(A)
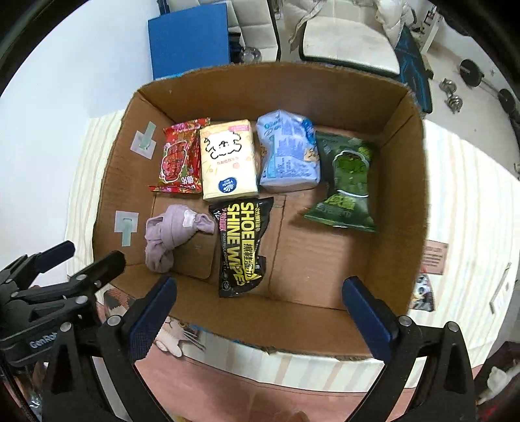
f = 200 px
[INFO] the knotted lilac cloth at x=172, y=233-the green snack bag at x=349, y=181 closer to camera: The green snack bag.
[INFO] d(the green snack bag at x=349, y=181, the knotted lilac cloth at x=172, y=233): 0.20 m.
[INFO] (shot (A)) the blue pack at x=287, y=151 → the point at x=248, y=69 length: 0.10 m.
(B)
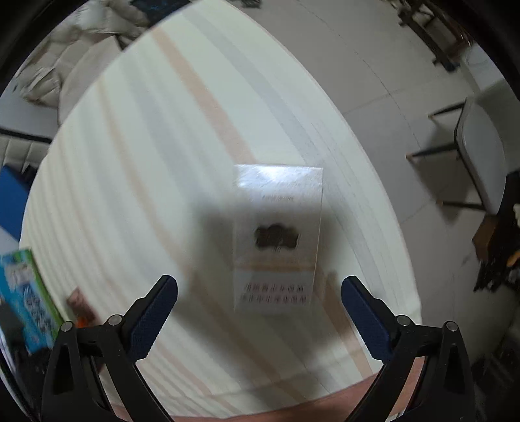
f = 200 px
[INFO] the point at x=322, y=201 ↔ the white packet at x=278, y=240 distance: 0.04 m.
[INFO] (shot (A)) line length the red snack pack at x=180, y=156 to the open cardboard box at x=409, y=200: 0.26 m.
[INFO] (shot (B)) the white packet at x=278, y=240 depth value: 0.13 m.
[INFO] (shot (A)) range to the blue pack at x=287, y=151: 0.20 m.
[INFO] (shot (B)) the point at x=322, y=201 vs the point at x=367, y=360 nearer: The point at x=322, y=201.
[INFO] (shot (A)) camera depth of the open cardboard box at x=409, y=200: 0.14 m.
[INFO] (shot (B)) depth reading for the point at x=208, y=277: 0.14 m.
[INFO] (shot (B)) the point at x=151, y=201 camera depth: 0.14 m.
